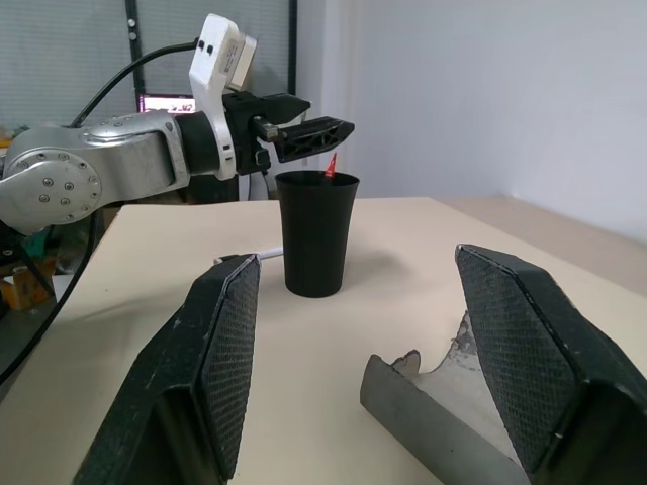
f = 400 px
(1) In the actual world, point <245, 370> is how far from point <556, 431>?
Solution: Approximately 0.056m.
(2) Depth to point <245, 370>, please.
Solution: Approximately 0.082m.
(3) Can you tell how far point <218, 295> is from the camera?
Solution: About 0.073m.
